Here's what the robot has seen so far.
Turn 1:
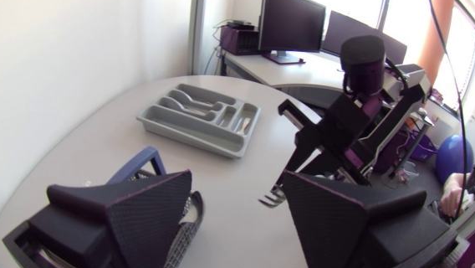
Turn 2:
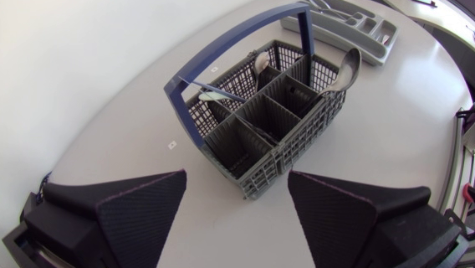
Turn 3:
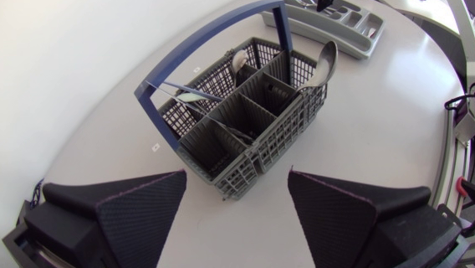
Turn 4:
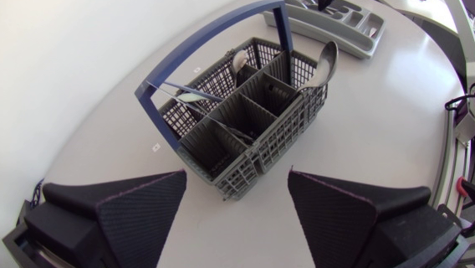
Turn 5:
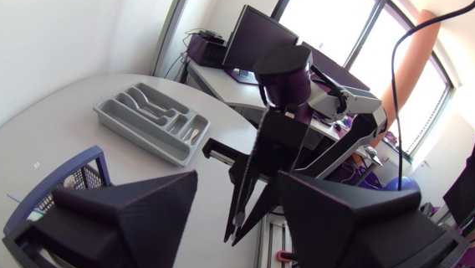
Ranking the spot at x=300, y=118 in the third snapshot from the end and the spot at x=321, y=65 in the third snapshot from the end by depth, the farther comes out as the spot at x=300, y=118 in the third snapshot from the end.
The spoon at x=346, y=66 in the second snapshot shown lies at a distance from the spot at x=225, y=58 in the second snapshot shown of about 38 cm.
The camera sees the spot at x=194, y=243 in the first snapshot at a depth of 34 cm.
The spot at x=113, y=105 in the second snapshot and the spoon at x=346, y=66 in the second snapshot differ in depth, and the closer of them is the spoon at x=346, y=66 in the second snapshot.
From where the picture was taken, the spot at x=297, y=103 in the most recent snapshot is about 21 cm away.
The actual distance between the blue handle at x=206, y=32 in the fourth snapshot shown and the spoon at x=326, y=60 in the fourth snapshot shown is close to 13 cm.
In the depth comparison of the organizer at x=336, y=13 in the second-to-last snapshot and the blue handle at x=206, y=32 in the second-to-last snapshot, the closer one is the blue handle.
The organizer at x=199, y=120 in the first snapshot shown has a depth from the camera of 58 cm.
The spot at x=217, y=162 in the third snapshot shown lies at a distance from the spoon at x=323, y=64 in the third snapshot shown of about 22 cm.
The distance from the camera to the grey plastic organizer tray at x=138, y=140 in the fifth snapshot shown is 49 cm.
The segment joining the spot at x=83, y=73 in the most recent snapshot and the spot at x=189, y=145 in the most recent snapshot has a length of 64 cm.
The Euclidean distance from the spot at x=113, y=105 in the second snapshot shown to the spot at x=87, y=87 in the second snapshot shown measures 12 cm.
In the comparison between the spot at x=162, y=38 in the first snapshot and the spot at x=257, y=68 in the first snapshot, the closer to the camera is the spot at x=162, y=38 in the first snapshot.
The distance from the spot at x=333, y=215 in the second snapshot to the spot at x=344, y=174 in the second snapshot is 25 cm.
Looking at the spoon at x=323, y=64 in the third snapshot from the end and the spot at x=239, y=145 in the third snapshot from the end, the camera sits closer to the spoon at x=323, y=64 in the third snapshot from the end.
